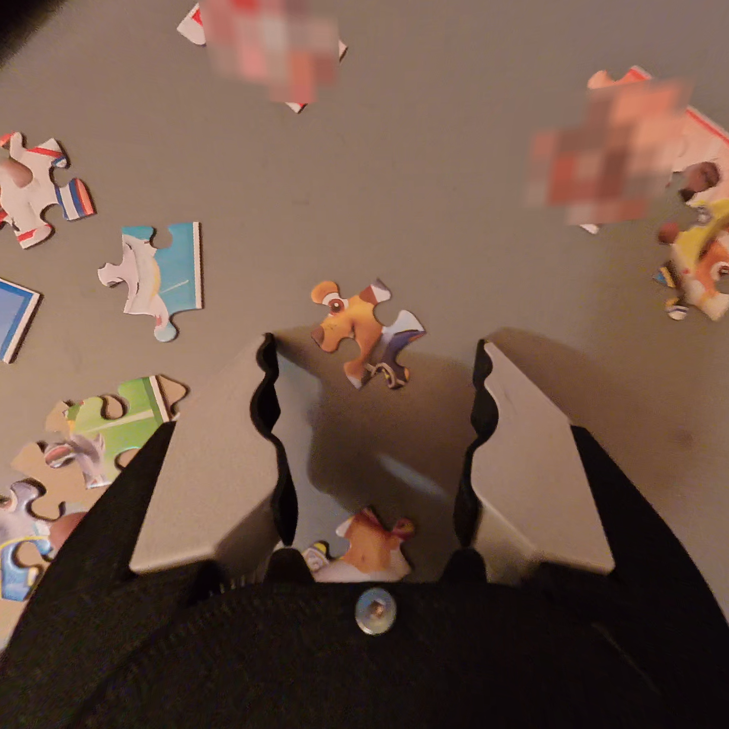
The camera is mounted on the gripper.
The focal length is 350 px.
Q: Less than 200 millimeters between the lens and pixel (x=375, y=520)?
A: Yes.
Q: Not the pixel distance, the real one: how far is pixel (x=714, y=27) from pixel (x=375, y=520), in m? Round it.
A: 0.28 meters.
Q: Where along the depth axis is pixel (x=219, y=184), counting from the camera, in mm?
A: 160 millimeters.
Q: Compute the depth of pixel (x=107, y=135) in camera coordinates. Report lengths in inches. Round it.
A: 6 inches.
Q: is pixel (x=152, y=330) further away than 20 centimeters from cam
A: No.
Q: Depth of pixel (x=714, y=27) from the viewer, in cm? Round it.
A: 16 centimeters.
